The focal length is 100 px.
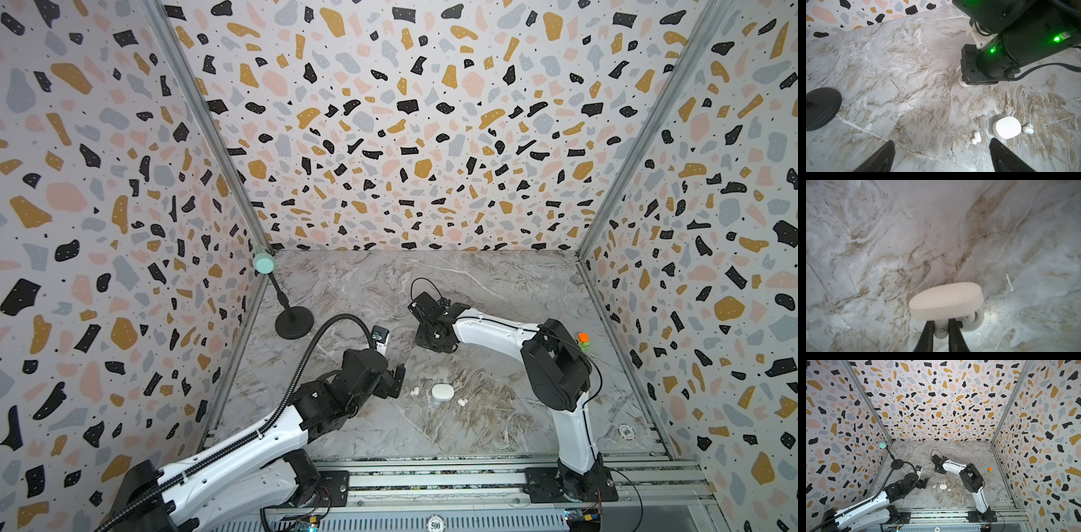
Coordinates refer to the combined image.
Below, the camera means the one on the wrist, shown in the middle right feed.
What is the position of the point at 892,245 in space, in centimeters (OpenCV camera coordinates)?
(-6.1, -2.3, 12.2)

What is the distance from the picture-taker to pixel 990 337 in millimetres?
110

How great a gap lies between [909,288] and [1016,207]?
0.465 feet

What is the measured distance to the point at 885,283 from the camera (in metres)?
0.132

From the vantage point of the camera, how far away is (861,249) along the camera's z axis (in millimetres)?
133

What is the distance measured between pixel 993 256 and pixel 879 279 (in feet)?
0.477

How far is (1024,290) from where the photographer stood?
9.7 cm

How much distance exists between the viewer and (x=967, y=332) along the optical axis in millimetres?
115

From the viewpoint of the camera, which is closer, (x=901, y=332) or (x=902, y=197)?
(x=902, y=197)

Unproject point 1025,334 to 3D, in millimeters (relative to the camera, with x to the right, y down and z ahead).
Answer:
(89, 68, 101)

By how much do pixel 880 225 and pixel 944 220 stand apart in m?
0.082

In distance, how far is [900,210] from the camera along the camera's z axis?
11.4cm

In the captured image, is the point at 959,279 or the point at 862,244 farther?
the point at 862,244

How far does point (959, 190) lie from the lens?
9.8 centimetres

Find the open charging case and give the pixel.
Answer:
[946, 300]

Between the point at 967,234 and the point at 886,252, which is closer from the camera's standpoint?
the point at 967,234

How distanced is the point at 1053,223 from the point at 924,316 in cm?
12.9

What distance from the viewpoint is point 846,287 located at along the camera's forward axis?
0.485 ft
